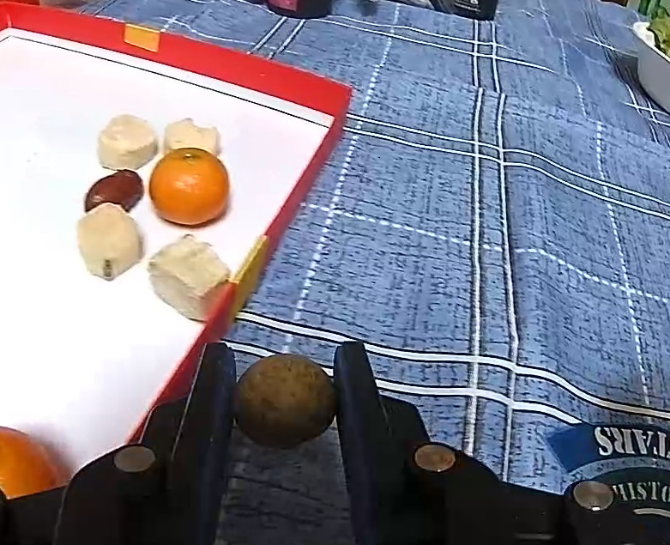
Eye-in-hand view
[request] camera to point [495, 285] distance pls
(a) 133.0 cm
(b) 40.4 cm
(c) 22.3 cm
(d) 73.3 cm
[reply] c
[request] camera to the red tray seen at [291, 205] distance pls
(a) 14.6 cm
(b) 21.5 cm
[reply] b
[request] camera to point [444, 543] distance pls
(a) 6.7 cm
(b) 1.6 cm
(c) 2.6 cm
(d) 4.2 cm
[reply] a
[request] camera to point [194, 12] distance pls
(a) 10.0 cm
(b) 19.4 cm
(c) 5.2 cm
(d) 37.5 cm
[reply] d
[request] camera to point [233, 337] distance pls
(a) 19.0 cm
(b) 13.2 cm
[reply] a
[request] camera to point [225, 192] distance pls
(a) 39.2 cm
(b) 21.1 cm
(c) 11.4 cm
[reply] b
